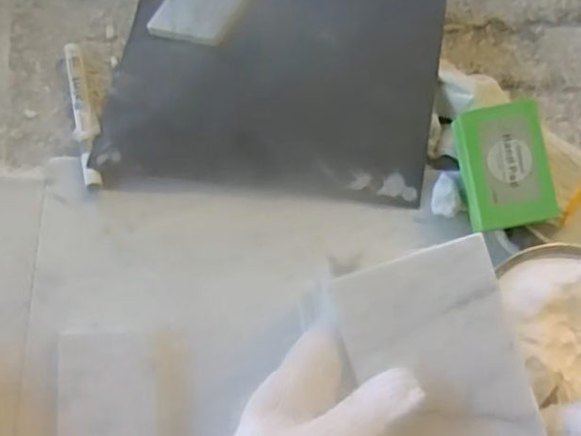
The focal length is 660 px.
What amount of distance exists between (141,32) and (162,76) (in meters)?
0.06

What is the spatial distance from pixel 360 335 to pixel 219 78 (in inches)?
12.30

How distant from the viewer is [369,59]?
556 millimetres

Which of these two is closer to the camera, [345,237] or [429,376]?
[429,376]

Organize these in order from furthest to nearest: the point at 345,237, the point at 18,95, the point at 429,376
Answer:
the point at 18,95
the point at 345,237
the point at 429,376

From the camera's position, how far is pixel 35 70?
60.2 centimetres

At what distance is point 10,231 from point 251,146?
213 millimetres

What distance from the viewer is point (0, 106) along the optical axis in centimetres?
59.1

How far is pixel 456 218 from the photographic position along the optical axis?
1.756 ft

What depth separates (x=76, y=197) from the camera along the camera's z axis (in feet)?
1.81

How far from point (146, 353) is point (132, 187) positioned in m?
0.14

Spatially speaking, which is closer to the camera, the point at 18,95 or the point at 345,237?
the point at 345,237

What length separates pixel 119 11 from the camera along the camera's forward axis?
0.62 m

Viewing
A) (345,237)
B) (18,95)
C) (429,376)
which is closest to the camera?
(429,376)

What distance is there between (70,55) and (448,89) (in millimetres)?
328

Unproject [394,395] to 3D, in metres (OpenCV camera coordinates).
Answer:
(0.046, 0.079, 0.288)

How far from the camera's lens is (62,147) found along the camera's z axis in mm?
575

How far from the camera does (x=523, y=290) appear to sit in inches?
19.76

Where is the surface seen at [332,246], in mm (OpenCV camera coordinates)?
(32, 24, 529)

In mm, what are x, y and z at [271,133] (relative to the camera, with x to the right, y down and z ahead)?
(-17, -67, 547)

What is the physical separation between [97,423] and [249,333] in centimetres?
13.4

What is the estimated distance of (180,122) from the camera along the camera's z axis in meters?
0.55

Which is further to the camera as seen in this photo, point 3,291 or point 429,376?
point 3,291
